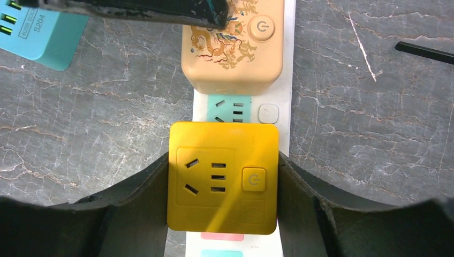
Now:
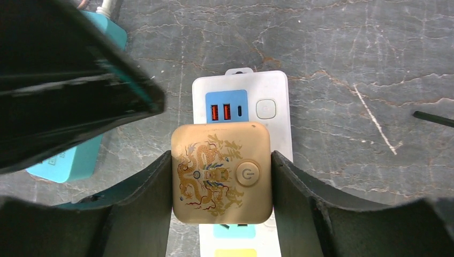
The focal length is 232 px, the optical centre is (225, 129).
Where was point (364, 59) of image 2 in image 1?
out of view
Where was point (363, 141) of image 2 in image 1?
[349, 66]
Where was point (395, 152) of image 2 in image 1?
[375, 79]
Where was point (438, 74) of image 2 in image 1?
[421, 14]
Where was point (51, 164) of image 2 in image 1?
[21, 37]
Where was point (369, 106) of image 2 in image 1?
[359, 34]
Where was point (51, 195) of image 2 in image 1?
[14, 85]
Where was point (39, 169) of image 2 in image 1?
[5, 40]
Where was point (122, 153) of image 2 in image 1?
[106, 49]
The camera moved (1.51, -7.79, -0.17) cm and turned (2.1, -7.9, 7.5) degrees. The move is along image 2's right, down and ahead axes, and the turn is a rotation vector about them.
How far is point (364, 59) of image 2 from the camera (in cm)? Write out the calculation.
In image 1: out of view, so can't triangulate
Depth by eye ≈ 20.2 cm
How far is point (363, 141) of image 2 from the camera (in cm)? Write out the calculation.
In image 1: (349, 66)
Lens distortion: small
Without the rotation = (349, 66) rotated by (-2.1, 7.9, -7.5) degrees = (382, 51)
Parallax in y = 51 - 141 = -90 px
Pixels from centre = 51 - 129 = -78 px
Depth = (focal length · move down - pixels from centre · move ahead) / parallax = (232 · (-7.79) - (-78) · (-0.17)) / (-90) = (-1807.28 - 13.26) / (-90) = -1820.54 / (-90) = 20.2 cm
